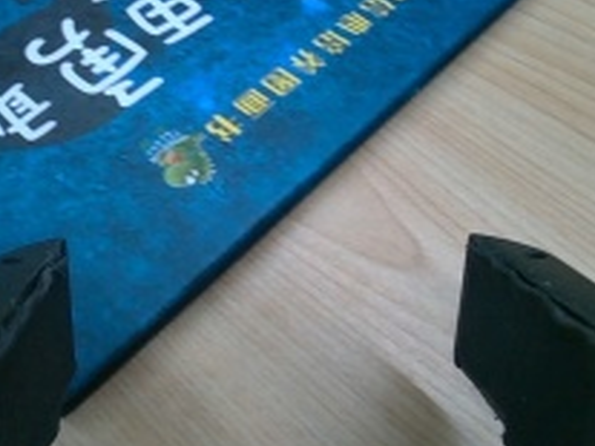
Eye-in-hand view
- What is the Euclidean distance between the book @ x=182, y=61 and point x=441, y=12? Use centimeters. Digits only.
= 6.8
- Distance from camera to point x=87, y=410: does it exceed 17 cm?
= No.
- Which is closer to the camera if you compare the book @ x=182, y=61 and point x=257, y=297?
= point x=257, y=297
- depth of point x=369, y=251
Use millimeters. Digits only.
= 133
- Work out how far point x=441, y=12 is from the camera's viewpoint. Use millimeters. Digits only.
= 166
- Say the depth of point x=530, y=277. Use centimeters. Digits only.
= 8.3
